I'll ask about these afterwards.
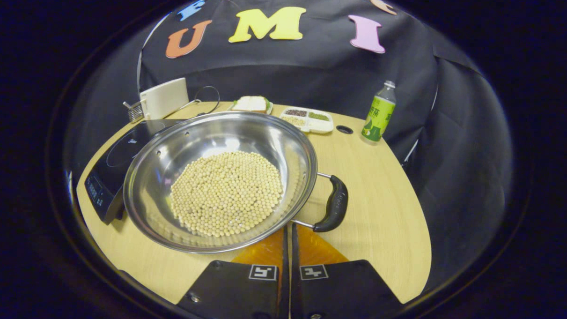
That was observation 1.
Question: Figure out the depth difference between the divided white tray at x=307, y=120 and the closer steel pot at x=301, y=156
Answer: 233 mm.

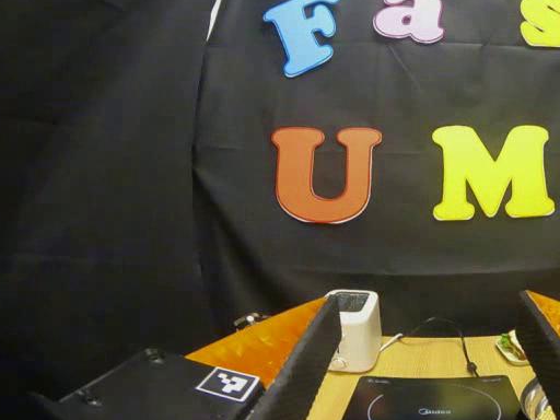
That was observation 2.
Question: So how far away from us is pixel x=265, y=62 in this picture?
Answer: 1052 mm.

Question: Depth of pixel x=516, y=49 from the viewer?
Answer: 748 mm.

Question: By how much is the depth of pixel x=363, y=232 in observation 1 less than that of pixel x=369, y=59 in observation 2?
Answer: 771 mm.

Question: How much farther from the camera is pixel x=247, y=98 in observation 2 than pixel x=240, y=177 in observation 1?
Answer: 846 mm.

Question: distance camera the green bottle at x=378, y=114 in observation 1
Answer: 315 mm.

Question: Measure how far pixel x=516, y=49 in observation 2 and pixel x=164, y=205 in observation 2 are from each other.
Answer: 1164 mm.

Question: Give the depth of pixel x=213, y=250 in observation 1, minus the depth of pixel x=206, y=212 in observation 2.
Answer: -989 mm.

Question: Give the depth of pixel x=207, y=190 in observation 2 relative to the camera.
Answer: 1075 mm.

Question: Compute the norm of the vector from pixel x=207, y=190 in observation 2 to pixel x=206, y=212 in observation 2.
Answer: 74 mm.

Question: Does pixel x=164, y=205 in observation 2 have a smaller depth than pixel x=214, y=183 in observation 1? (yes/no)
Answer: No.

